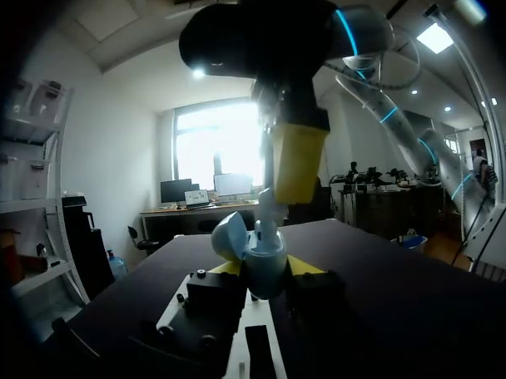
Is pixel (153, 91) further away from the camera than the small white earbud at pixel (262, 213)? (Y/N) Y
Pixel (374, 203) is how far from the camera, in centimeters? I'd estimate 149.6 centimeters.
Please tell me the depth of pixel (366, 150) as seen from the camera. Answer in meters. Roughly 2.410 meters from the viewpoint.
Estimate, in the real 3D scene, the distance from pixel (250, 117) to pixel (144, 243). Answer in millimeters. About 2366 millimeters, straight-line.
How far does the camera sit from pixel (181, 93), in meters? It's 2.337 meters away.
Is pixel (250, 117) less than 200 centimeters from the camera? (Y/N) N
